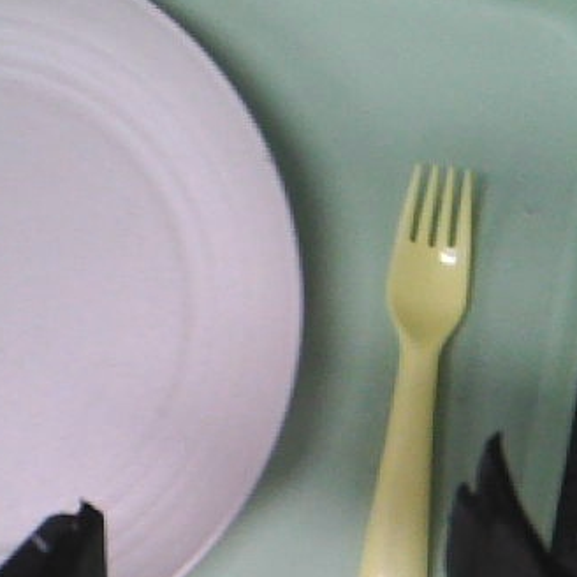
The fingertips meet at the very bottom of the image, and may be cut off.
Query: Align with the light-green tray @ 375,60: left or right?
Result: right
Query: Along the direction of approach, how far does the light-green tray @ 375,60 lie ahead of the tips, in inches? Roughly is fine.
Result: 8
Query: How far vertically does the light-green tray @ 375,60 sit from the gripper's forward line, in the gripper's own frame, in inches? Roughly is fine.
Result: up by 2
